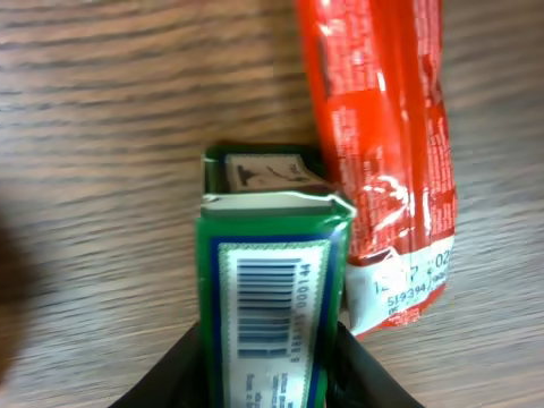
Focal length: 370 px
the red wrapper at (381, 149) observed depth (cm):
7.2
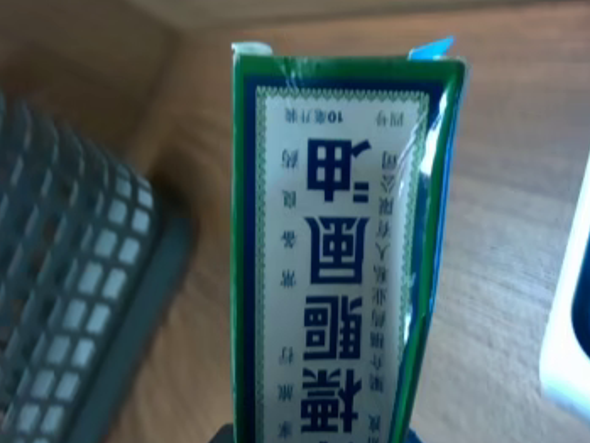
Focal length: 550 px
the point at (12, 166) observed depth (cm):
42.4
